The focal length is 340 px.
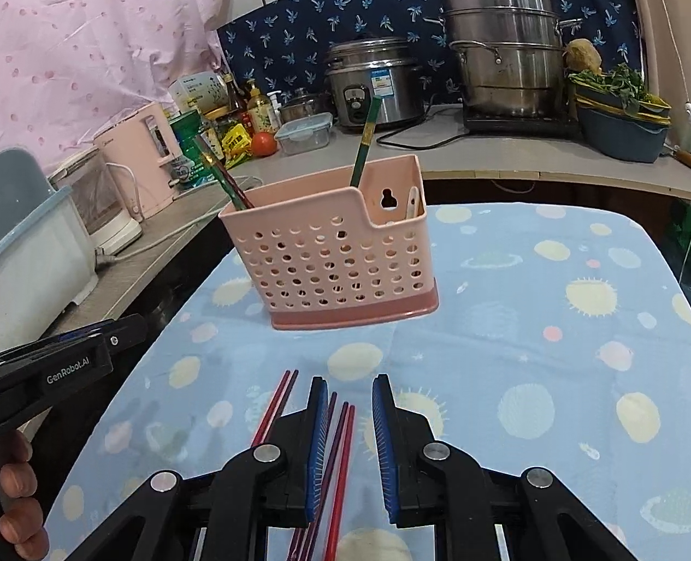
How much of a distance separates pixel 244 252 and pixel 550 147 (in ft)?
2.070

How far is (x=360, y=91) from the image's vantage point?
753 millimetres

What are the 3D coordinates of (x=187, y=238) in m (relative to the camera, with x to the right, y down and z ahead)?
(-0.263, -0.074, 0.520)

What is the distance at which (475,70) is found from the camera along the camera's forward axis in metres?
0.595

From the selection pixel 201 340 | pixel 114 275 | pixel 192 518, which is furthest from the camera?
pixel 114 275

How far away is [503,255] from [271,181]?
1.679ft

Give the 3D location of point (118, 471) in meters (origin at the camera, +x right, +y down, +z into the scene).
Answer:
(-0.237, 0.192, 0.249)

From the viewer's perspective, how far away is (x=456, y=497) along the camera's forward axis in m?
0.057

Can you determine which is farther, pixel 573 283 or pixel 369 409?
pixel 573 283

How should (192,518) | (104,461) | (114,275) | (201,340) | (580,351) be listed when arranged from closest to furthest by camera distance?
1. (192,518)
2. (580,351)
3. (104,461)
4. (201,340)
5. (114,275)

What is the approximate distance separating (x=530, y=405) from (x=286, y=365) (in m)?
0.226

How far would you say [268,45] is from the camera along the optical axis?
3.225 feet

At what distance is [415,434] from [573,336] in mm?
255

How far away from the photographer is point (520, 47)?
0.499 m

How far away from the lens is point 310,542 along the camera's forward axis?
0.180 metres

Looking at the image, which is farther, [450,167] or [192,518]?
[450,167]

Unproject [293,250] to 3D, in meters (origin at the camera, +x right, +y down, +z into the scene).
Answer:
(-0.046, -0.027, 0.301)

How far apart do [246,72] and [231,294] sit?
1057 millimetres

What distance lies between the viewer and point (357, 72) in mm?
728

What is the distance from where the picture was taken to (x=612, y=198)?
495mm

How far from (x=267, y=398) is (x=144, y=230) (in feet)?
1.686

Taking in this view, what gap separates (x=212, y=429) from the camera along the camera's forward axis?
0.913 ft

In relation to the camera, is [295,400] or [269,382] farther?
[269,382]
